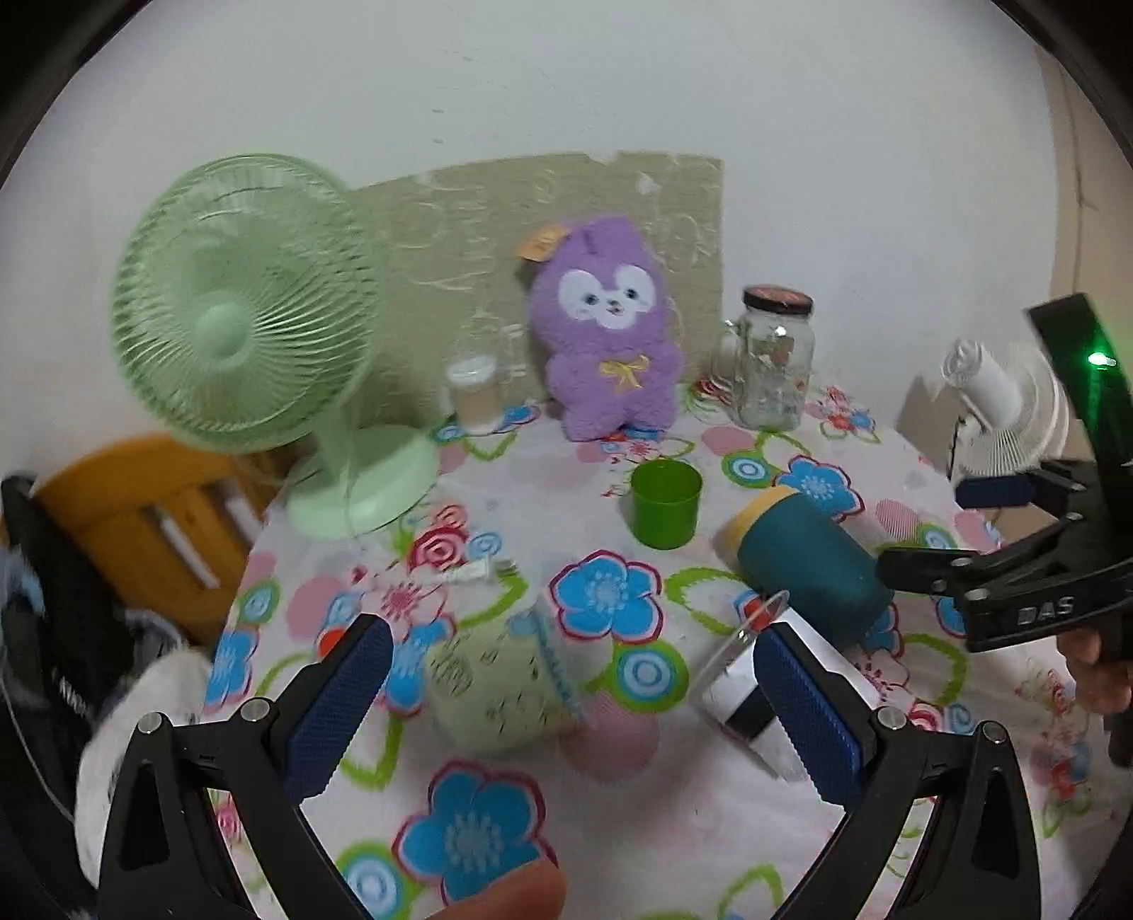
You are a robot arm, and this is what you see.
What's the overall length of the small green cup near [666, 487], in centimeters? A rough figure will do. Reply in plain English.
The longest visible dimension of the small green cup near [666, 487] is 7 cm.

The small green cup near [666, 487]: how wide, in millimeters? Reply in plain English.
The estimated width of the small green cup near [666, 487] is 46 mm.

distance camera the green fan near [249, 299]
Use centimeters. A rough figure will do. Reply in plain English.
Seen from the camera, the green fan near [249, 299] lies at a depth of 19 cm.

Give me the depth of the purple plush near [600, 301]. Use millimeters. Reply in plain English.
The estimated depth of the purple plush near [600, 301] from the camera is 372 mm.

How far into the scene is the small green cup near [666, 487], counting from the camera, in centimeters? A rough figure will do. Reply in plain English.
From the lens, the small green cup near [666, 487] is about 33 cm away.

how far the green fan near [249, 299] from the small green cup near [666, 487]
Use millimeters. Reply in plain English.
The vector from the green fan near [249, 299] to the small green cup near [666, 487] has a length of 318 mm.

